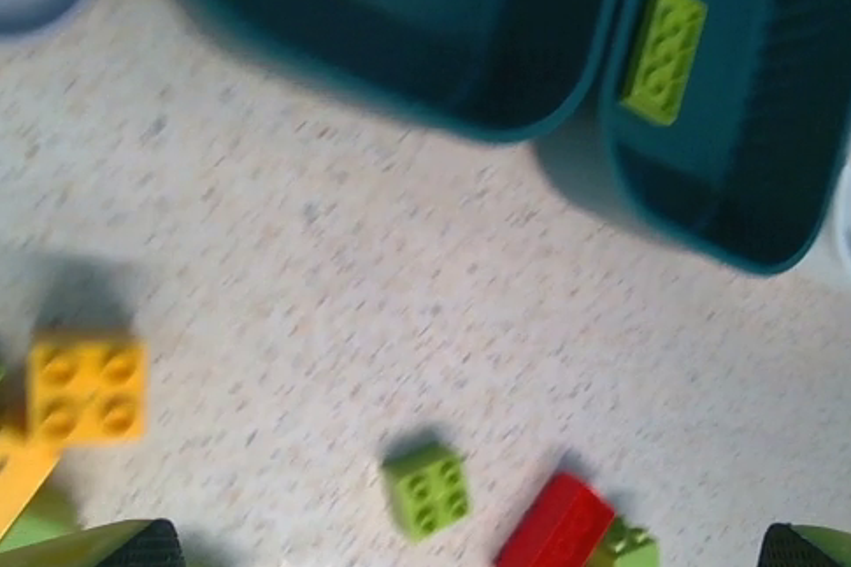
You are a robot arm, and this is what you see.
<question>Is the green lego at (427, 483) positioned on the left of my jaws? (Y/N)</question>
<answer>Y</answer>
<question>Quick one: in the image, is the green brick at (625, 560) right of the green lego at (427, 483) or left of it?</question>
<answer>right</answer>
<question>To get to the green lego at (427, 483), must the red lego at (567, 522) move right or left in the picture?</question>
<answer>left</answer>
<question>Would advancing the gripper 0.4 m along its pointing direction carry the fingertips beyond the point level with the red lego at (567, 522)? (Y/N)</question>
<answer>Y</answer>
